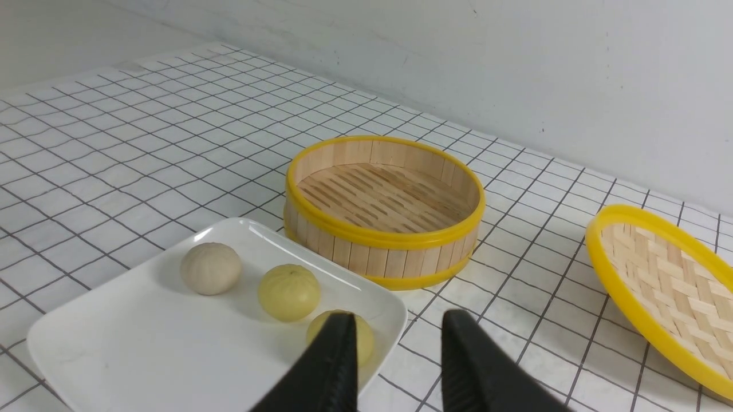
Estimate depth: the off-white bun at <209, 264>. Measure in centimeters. 47.0 cm
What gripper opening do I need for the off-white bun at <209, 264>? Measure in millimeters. 54 mm
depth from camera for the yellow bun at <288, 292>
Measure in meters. 0.450 m
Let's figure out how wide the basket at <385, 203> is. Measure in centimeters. 20.6 cm
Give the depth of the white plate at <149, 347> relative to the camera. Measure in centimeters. 43.0 cm
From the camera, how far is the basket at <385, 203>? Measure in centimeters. 59.7 cm
